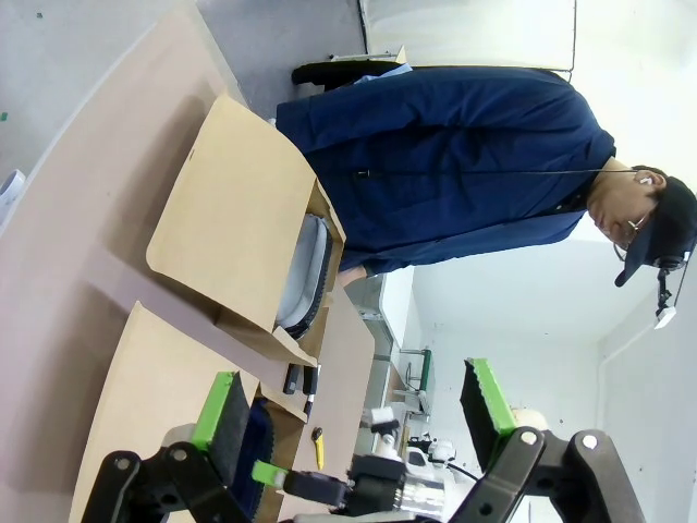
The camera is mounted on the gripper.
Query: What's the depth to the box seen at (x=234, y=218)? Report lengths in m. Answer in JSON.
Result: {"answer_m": 0.42}
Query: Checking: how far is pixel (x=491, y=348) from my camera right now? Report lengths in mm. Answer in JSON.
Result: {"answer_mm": 3878}
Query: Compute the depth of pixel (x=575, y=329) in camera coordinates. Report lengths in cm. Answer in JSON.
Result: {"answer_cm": 370}
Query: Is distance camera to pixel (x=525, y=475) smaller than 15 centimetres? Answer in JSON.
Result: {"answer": true}
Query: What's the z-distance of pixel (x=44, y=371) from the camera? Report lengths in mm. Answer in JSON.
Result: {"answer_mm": 257}
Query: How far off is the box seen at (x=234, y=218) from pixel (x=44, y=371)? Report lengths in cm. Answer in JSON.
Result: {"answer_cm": 25}
